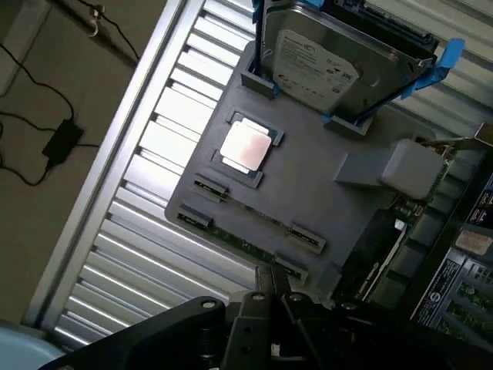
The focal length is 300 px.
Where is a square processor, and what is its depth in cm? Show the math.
Position in the image: (247, 142)
Edges: (226, 136), (265, 155)
Apparent size = sqrt((265 - 226)^2 + (155 - 136)^2) = 43 px
Real size: about 4.2 cm
Depth = focal length * real size / apparent size = 300 * 4.2 / 43 = 29.3 cm
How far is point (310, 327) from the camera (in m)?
0.087
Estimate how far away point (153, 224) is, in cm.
33.1
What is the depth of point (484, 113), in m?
0.311
